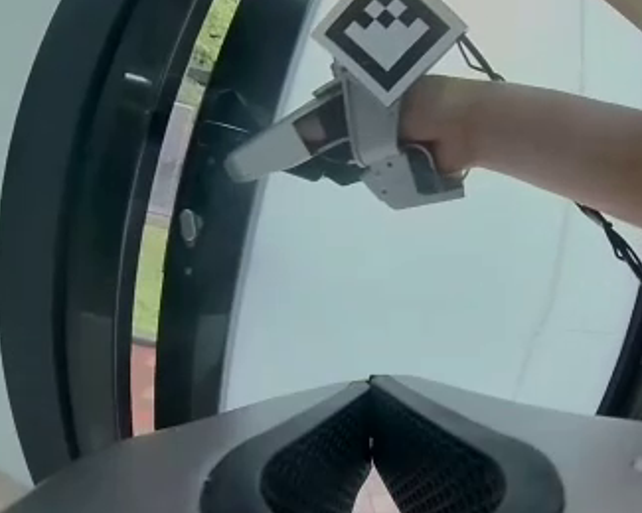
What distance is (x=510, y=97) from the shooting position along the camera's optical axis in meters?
0.151

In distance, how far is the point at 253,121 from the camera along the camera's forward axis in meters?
0.269

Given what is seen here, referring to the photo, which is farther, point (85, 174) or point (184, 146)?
point (184, 146)

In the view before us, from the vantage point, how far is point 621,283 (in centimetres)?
36.5

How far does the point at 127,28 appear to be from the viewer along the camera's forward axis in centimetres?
15.6

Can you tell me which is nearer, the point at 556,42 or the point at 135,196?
the point at 135,196

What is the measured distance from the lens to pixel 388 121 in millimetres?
168

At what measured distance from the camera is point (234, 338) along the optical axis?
31.4 cm

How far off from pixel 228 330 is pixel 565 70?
571mm

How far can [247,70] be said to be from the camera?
0.256 metres

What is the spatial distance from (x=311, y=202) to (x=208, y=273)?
12.4 cm

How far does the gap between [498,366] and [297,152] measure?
1.252ft

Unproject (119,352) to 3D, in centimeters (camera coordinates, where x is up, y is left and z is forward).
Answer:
(-8.5, 17.4, 23.6)

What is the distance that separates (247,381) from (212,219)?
181 millimetres

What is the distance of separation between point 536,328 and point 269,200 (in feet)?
1.299

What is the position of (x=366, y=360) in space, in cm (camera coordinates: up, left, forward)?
(-12.1, -5.0, 33.7)

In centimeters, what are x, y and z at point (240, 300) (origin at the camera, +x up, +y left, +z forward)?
(-4.6, 8.3, 30.6)

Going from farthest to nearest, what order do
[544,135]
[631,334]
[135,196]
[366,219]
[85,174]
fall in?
1. [631,334]
2. [366,219]
3. [135,196]
4. [85,174]
5. [544,135]

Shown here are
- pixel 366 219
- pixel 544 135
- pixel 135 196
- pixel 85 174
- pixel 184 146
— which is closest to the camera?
pixel 544 135

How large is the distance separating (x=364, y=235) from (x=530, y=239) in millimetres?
229

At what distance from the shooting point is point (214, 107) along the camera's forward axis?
25.9cm

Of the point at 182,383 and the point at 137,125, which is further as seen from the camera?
the point at 182,383

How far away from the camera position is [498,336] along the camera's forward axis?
1.158ft
